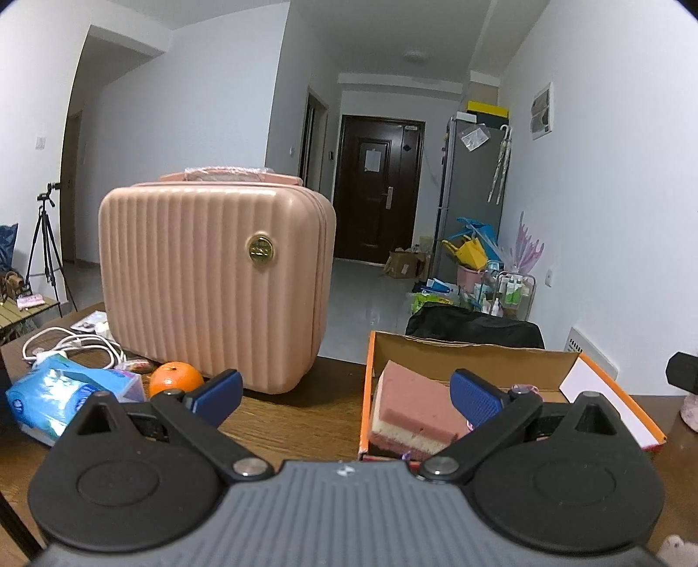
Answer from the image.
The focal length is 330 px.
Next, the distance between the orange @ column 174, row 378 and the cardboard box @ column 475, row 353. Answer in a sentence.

The actual distance between the orange @ column 174, row 378 and the cardboard box @ column 475, row 353 is close to 37.0 centimetres.

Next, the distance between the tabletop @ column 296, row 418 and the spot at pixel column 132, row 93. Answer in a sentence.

The actual distance between the tabletop @ column 296, row 418 and the spot at pixel column 132, row 93 is close to 375.0 centimetres.

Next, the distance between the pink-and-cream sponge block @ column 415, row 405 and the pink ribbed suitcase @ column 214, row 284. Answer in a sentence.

The actual distance between the pink-and-cream sponge block @ column 415, row 405 and the pink ribbed suitcase @ column 214, row 284 is close to 23.1 centimetres.

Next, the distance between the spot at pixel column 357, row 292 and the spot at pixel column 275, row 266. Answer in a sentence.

The actual distance between the spot at pixel column 357, row 292 and the spot at pixel column 275, row 266 is close to 303.7 centimetres.

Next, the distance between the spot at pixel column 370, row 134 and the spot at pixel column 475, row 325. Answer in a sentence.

The actual distance between the spot at pixel column 370, row 134 and the spot at pixel column 475, row 325 is close to 393.5 centimetres.

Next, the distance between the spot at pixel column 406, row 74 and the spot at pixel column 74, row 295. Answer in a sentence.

The actual distance between the spot at pixel column 406, row 74 and the spot at pixel column 74, row 295 is close to 464.7 centimetres.

